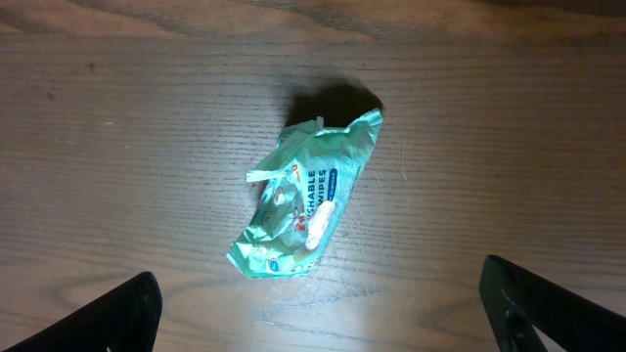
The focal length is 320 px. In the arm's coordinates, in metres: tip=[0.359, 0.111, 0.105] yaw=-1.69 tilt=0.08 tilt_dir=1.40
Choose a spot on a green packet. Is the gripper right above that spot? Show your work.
Green packet: pixel (311, 167)
Going straight down, the gripper lands at: (322, 187)
Error right in the image ≈ -0.005 m
Error up in the image ≈ 0.010 m
Image right, in the arm's axes = (cos(yaw), sin(yaw)) = (cos(-1.69), sin(-1.69)) = (-0.119, -0.993)
Image up, in the arm's axes = (-sin(yaw), cos(yaw)) = (0.993, -0.119)
Move = error right × image right + error up × image up = -0.005 × (-0.119, -0.993) + 0.010 × (0.993, -0.119) = (0.011, 0.004) m
Target = tip + move = (0.359, 0.111) + (0.011, 0.004) = (0.370, 0.115) m
Length of the move = √(0.011² + 0.004²) = 0.012 m
Lined up (within 0.02 m)? 0.012 < 0.02, so yes
